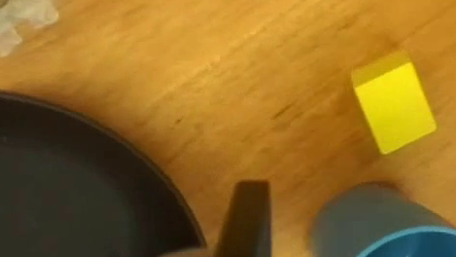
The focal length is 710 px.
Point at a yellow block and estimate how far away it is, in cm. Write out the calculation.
Location: (397, 113)
Edge pixels: (376, 61), (410, 142)
Size in pixels = sqrt((410 - 376)^2 + (142 - 61)^2) = 88 px
Actual size ≈ 3.9 cm
Distance from the camera = focal length * actual size / size in pixels = 710 * 3.9 / 88 = 31.5 cm
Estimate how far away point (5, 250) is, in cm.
31.9
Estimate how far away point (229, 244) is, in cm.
12.7
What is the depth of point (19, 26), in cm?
30.1
